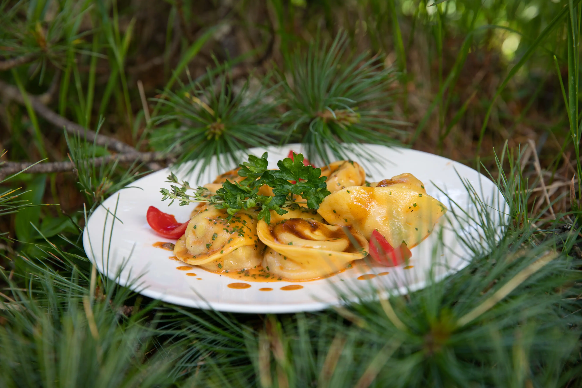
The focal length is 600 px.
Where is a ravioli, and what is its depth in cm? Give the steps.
Pixel: (385, 210)
Opposite edges: (320, 206), (445, 212)
Span in the image = √((445 - 320)² + (212 - 206)²) = 125 px
Real span ≈ 8.1 cm
Depth = focal length · real span / span in the image = 600 · 8.1 / 125 = 38.9 cm
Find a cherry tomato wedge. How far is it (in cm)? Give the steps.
Pixel: (387, 251)
Opposite edges: (369, 242), (406, 260)
Span in the image = √((406 - 369)² + (260 - 242)²) = 41 px
Real span ≈ 2.5 cm
Depth = focal length · real span / span in the image = 600 · 2.5 / 41 = 36.6 cm
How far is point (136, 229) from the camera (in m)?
0.41
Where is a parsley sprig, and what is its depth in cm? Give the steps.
Pixel: (251, 186)
Opposite edges: (162, 196), (324, 182)
Span in the image = √((324 - 162)² + (196 - 182)²) = 163 px
Real span ≈ 10.5 cm
Depth = focal length · real span / span in the image = 600 · 10.5 / 163 = 38.7 cm
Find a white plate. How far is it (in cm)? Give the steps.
Pixel: (214, 292)
Opposite edges: (89, 257), (499, 217)
Span in the image = √((499 - 89)² + (257 - 217)²) = 412 px
Real span ≈ 25.0 cm
Depth = focal length · real span / span in the image = 600 · 25.0 / 412 = 36.4 cm
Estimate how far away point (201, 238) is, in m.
0.39
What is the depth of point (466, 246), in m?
0.34
